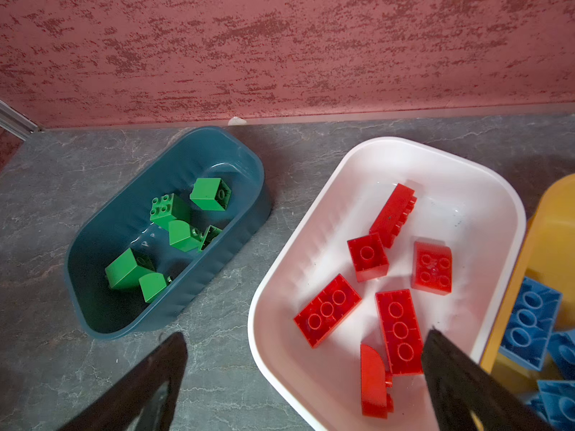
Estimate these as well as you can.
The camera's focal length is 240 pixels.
1. To reach the white container at (x=468, y=213) in this image, which way should the blue lego brick at (x=538, y=302) go vertically?
a: up
b: down
a
2. Would a 20 cm advance along the gripper axis move the fingertips beyond the level of the white container at (x=468, y=213)?
a: No
b: Yes
b
3. Pick right or left: where are the gripper jaws relative to the blue lego brick at (x=538, y=302) in the photo?
a: right
b: left
b
4. Moving left or right — which one takes the gripper away from the white container at (x=468, y=213)?
a: right
b: left
b
